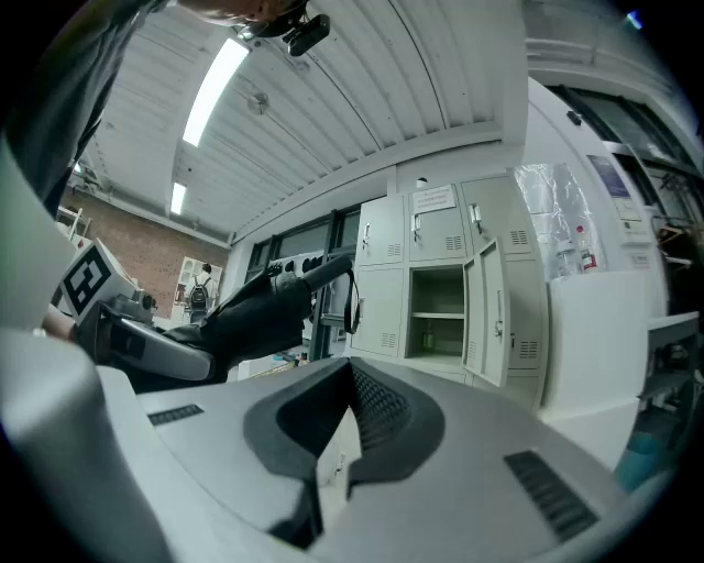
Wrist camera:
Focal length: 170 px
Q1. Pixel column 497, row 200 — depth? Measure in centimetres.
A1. Pixel column 497, row 200 sits about 59.5 centimeters away.

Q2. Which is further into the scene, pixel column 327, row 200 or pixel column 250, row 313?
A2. Pixel column 327, row 200 sits farther back.

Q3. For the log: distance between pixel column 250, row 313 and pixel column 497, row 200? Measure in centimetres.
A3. I'd say 99.0 centimeters.

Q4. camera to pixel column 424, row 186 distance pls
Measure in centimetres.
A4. Approximately 84.0 centimeters.

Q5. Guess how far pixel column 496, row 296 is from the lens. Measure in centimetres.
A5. It's roughly 40.6 centimeters from the lens.

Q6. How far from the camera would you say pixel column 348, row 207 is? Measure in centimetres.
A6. The camera is 233.7 centimeters from pixel column 348, row 207.

